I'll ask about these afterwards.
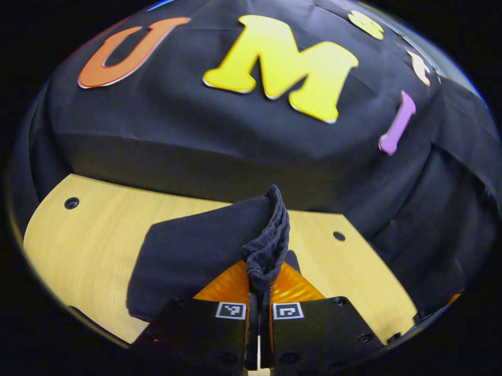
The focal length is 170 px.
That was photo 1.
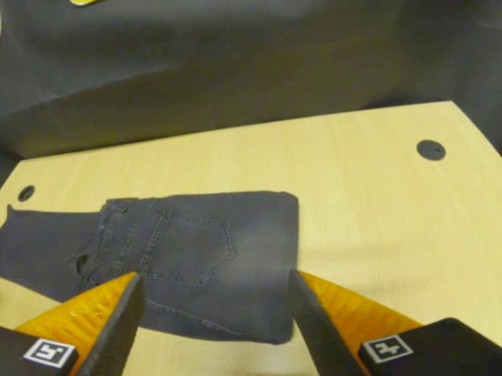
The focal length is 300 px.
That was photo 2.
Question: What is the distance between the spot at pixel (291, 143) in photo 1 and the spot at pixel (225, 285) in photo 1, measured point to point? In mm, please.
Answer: 379

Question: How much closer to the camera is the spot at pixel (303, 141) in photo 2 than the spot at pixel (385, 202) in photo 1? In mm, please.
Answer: 150

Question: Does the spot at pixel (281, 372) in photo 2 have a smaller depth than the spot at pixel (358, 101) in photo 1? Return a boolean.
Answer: true

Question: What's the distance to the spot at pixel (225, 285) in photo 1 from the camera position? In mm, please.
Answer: 90

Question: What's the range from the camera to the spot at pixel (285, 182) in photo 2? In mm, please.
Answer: 456

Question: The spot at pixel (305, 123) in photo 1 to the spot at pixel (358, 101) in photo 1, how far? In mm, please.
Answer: 190

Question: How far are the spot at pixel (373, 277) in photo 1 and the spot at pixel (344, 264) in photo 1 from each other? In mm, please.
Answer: 153

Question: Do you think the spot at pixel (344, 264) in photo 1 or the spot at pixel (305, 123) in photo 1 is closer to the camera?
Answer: spot at pixel (305, 123) in photo 1

